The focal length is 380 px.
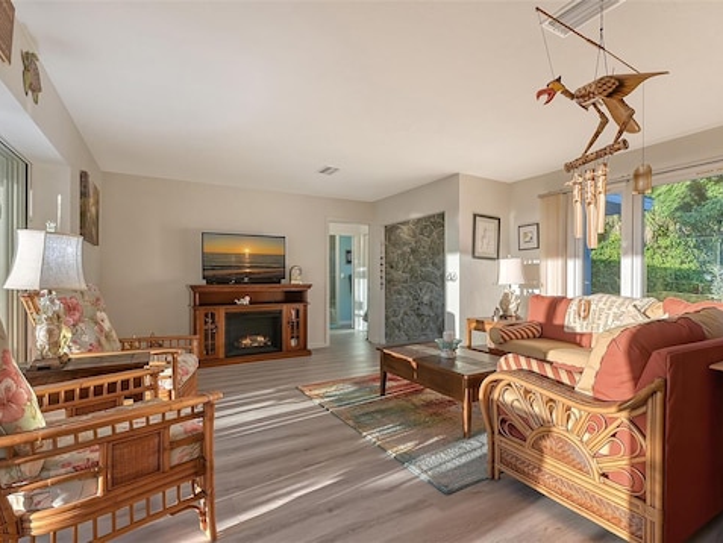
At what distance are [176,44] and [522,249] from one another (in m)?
4.18

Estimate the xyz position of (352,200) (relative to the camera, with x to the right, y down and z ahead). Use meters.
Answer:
(-0.10, -1.17, 6.45)

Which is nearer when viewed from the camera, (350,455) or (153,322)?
(350,455)

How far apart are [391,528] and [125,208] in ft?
16.4

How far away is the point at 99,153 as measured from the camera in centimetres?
437

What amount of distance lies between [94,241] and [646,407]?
5007 mm

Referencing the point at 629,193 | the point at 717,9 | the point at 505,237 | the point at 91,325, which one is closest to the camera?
the point at 717,9

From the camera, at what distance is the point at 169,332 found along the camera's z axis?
214 inches

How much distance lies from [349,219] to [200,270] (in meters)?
2.32

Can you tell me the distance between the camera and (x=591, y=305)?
343cm

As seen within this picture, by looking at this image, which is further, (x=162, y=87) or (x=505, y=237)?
(x=505, y=237)

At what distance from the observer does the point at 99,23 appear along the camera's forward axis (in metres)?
2.11

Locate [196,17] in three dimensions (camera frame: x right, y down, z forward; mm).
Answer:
(-792, -1251, 2013)

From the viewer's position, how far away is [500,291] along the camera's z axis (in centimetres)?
505

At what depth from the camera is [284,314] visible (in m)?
5.57

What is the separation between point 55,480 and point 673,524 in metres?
2.10

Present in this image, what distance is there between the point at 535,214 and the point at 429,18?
338cm

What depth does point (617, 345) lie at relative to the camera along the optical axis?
1341 millimetres

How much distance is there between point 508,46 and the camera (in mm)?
2068

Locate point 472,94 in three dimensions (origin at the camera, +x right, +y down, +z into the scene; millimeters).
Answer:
(800, -1254, 2645)

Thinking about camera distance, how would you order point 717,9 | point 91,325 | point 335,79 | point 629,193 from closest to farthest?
1. point 717,9
2. point 335,79
3. point 91,325
4. point 629,193

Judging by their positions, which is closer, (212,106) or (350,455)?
(350,455)

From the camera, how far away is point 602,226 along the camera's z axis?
1.94 m
